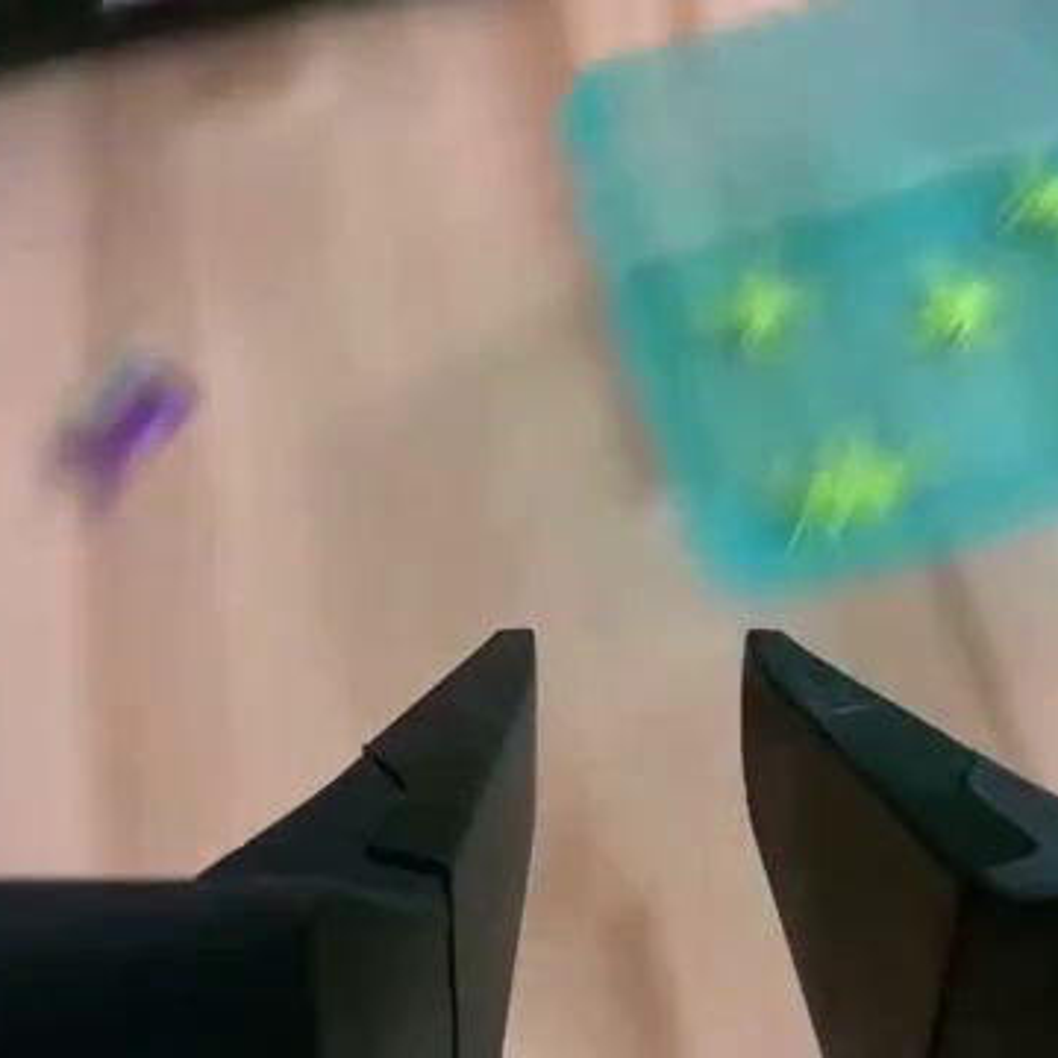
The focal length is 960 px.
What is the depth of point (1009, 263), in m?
0.27
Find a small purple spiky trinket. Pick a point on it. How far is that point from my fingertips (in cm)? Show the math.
Where the fingertips would meet: at (662, 685), depth ≈ 10.9 cm
Small purple spiky trinket: at (139, 409), depth ≈ 27.1 cm
Ahead = object depth - fingertip depth = 27.1 - 10.9 = 16.2 cm
Right of the fingertips ≈ -13.3 cm
Down from the fingertips ≈ -5.1 cm
Straight-line distance = √(ahead² + right² + down²) = √(16.2² + (-13.3)² + (-5.1)²) = 21.6 cm
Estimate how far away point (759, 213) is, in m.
0.28
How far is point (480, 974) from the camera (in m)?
0.07
